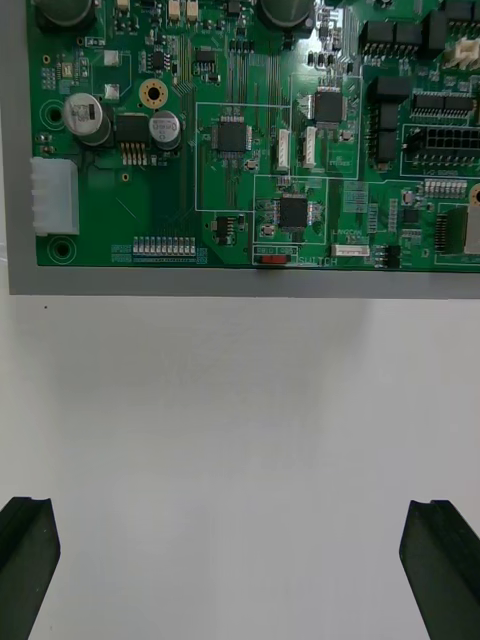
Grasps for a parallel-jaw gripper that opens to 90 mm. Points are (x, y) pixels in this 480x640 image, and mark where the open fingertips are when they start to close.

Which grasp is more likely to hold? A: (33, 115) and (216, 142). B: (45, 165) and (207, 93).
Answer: A

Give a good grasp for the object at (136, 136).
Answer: [[35, 118], [214, 139]]

